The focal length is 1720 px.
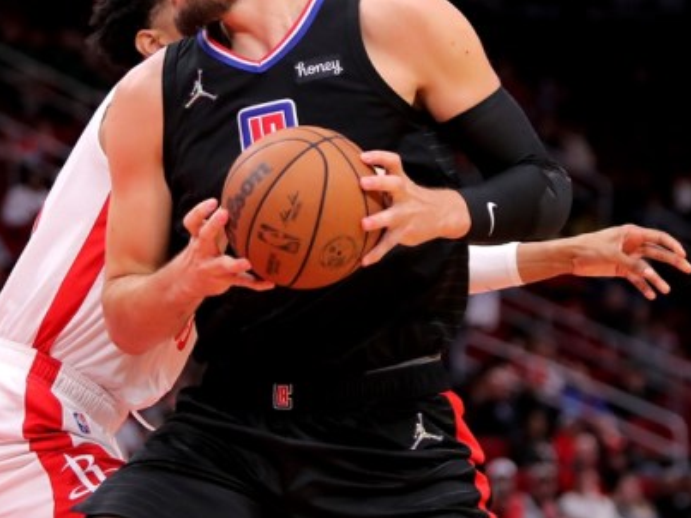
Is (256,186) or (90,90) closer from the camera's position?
(256,186)

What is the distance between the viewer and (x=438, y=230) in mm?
3332

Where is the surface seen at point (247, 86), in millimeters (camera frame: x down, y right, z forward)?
(-365, -206, 3634)

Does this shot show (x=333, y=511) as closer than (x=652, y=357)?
Yes

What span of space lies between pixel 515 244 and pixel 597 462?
11.5m

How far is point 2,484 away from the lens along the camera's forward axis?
13.0 ft

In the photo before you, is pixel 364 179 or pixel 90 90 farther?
pixel 90 90

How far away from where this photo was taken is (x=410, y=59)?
3.63 meters

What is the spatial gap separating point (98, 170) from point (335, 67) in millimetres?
791

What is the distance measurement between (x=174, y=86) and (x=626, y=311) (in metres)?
16.0

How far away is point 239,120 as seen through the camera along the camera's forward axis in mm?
3612

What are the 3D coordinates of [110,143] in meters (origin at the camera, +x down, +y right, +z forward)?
(-0.25, -0.52, 3.76)

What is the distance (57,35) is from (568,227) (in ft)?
21.8

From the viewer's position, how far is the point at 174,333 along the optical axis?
3666 mm

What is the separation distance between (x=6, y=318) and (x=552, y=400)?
12.5m

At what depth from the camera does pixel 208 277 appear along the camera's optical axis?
10.7 ft

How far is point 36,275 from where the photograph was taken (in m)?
4.14

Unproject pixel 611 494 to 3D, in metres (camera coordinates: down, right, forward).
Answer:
(2.03, 2.29, 15.08)

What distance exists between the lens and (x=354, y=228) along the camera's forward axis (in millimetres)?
3224

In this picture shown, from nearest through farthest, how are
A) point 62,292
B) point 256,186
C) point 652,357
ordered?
point 256,186
point 62,292
point 652,357

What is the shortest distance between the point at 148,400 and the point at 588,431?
488 inches

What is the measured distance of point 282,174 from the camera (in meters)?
3.21

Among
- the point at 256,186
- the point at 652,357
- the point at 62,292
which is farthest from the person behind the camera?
the point at 652,357
